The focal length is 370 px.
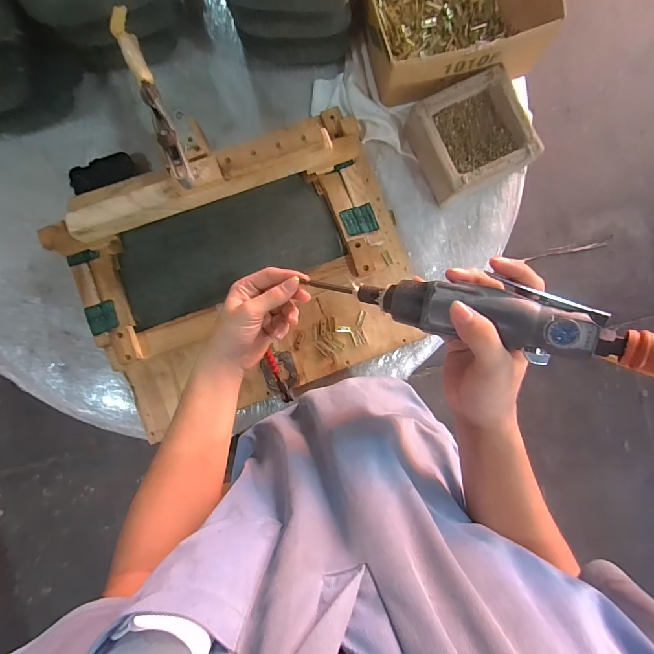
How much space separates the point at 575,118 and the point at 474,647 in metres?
2.110

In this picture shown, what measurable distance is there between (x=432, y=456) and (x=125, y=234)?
569mm

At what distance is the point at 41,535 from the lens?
4.737 ft

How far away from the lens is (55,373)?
673 mm

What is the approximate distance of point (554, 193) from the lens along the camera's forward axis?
63.86 inches

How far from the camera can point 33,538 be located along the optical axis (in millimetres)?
1448

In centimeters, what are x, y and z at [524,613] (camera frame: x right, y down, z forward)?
(10.5, 15.2, 19.4)

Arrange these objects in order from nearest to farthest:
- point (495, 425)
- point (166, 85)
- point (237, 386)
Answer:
point (495, 425) → point (237, 386) → point (166, 85)

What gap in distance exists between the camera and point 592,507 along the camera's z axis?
142.6cm

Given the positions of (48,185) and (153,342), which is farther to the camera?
(48,185)

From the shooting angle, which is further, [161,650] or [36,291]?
[36,291]

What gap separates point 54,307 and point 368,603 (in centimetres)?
74.8

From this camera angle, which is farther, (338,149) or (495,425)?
(338,149)

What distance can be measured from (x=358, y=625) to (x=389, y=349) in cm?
50.3

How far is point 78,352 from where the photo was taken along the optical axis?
67.4 cm

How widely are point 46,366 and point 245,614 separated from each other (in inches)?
26.65

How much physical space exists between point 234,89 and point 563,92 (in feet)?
5.446

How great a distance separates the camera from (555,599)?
0.688 ft

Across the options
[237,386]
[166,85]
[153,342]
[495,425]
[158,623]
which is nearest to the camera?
[158,623]

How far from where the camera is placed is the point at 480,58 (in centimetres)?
59.5

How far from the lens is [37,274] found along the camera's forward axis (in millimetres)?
675

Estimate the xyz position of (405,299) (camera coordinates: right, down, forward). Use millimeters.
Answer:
(71, -25, 333)

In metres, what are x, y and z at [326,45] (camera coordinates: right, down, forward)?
(-0.001, -0.481, 0.624)
